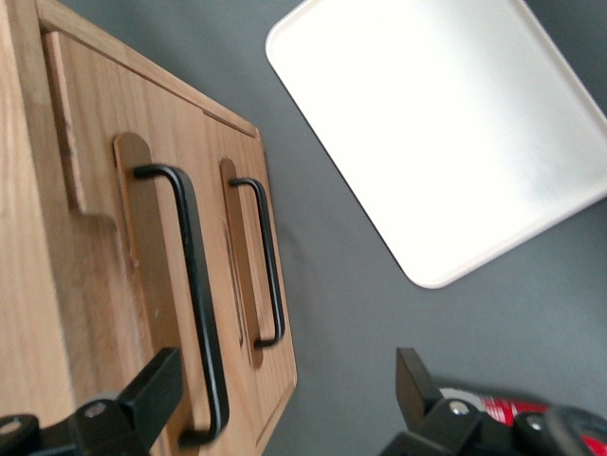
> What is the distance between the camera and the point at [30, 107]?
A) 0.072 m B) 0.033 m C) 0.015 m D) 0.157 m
D) 0.157 m
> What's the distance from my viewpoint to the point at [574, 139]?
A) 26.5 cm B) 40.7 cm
B) 40.7 cm
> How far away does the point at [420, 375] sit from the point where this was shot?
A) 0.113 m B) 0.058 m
A) 0.113 m
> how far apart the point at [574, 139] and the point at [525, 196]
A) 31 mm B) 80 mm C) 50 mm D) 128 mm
B) 80 mm
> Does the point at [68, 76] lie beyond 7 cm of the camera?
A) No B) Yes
B) Yes
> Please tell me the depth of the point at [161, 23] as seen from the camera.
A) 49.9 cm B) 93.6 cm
A) 49.9 cm
